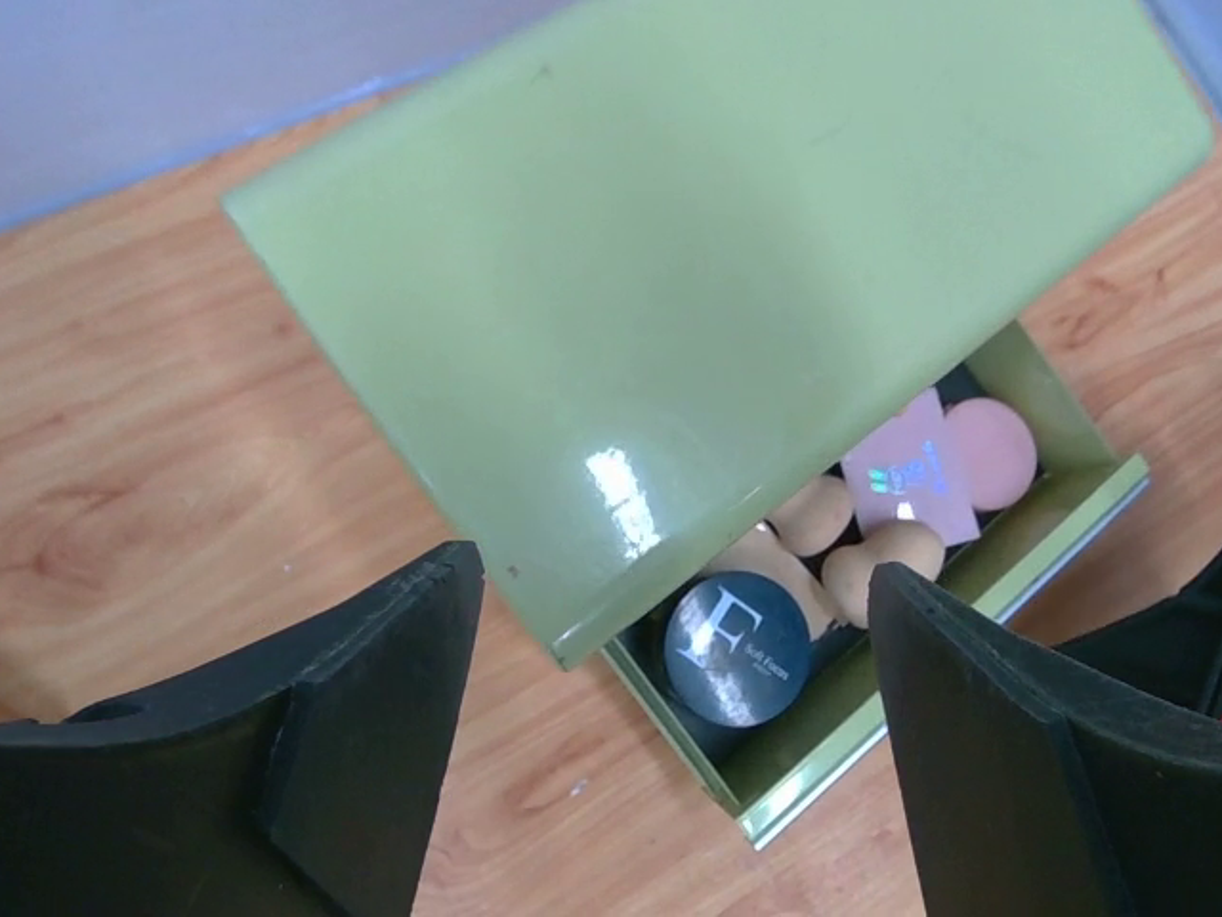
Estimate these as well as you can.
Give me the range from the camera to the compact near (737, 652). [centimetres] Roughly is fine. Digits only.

34

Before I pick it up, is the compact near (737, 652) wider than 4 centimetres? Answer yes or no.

yes

